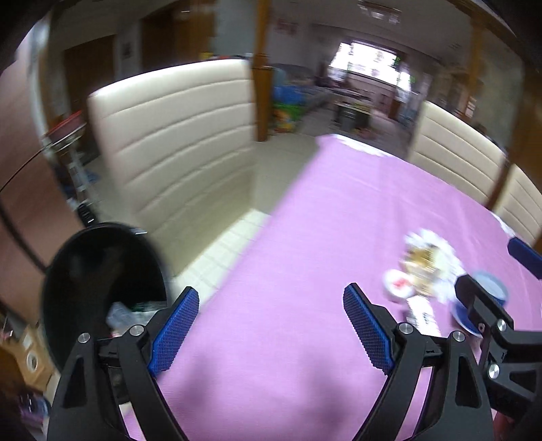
The distance from the camera to the point at [168, 76] is 28 centimeters.
The point at [346, 174] has a depth from the camera of 37 centimeters.
The point at [290, 119] sits 226 centimeters from the camera.
The point at [314, 351] is at a depth of 16 centimeters.
The point at [160, 106] has a depth from the camera of 29 centimeters.
The point at [346, 174] lies at a distance from the point at [246, 292] of about 30 centimeters.
